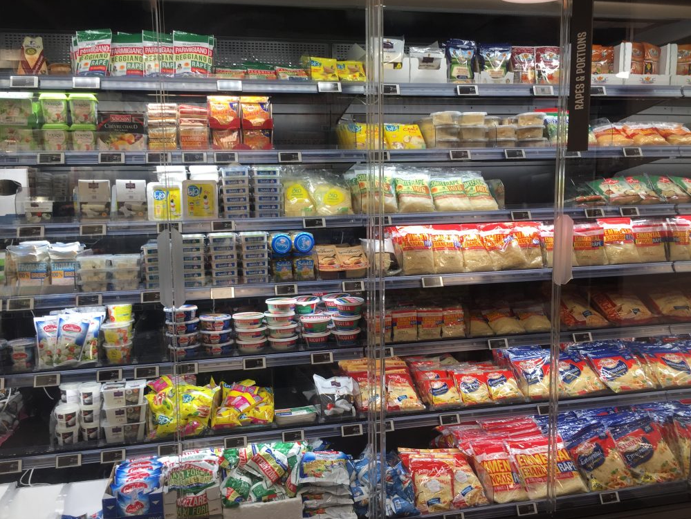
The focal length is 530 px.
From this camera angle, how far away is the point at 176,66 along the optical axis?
233 cm

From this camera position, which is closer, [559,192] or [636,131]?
[559,192]

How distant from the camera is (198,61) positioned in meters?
2.36

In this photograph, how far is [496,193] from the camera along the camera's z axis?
2831 mm

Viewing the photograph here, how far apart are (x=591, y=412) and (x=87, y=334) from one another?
2.52 meters

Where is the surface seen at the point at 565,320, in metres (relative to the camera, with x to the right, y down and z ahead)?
(1.15, 0.32, 2.80)

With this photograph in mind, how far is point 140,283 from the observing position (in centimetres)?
235

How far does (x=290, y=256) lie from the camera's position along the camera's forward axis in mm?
2524

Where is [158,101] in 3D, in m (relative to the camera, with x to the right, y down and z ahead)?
(-0.81, -0.69, 2.32)

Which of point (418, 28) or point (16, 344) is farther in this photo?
point (418, 28)

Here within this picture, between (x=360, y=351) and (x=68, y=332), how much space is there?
128 centimetres

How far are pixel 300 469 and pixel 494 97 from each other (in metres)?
2.07

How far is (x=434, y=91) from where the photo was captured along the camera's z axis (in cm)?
243

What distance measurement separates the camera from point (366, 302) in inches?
104

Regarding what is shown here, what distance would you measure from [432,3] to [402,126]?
57cm

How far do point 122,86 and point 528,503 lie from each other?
247cm

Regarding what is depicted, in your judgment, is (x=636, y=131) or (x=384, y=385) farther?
(x=636, y=131)

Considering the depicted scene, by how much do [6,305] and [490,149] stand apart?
2.17 m

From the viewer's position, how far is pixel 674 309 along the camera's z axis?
2867 mm

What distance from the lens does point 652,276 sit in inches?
117

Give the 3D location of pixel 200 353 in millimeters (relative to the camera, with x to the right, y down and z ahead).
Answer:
(-662, 431, 2433)
